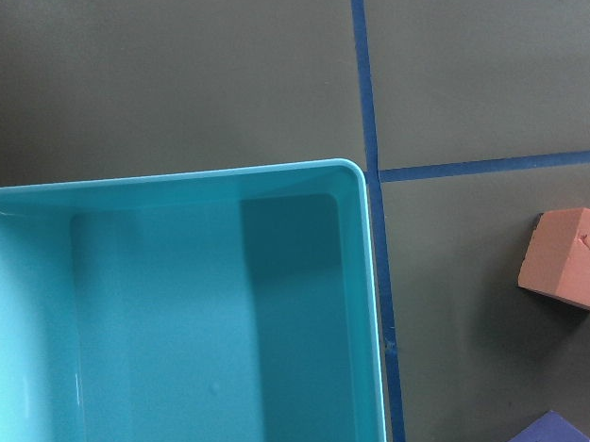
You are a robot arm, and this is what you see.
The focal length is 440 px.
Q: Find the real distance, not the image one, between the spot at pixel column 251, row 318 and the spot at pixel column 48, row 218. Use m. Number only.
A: 0.177
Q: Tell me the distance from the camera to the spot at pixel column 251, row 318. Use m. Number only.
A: 0.353
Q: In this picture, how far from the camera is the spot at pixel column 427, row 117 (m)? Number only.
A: 0.352
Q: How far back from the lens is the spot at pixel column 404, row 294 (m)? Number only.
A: 0.350
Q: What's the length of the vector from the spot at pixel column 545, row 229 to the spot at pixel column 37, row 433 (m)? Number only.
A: 0.409
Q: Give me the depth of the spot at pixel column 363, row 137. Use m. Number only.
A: 0.354
